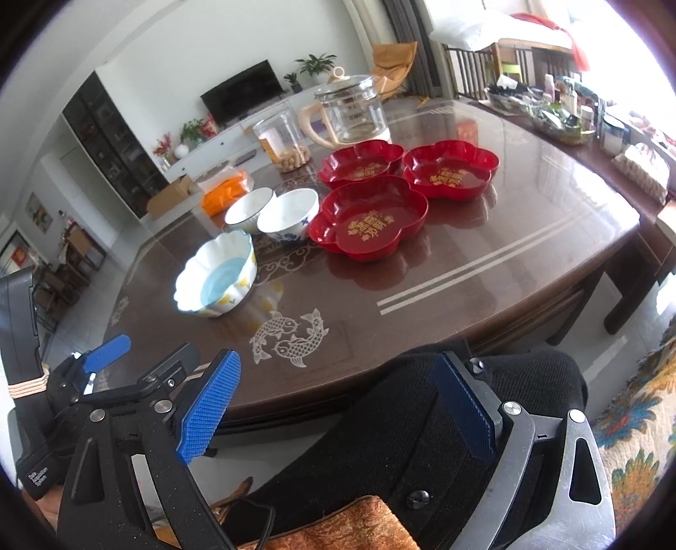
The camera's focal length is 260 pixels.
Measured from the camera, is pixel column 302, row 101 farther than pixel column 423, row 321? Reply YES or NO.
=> YES
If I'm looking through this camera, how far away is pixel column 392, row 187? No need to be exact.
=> I'd say 41cm.
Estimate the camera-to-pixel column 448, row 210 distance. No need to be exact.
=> The depth is 38cm.
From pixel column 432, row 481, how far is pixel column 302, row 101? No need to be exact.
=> Just about 312cm.
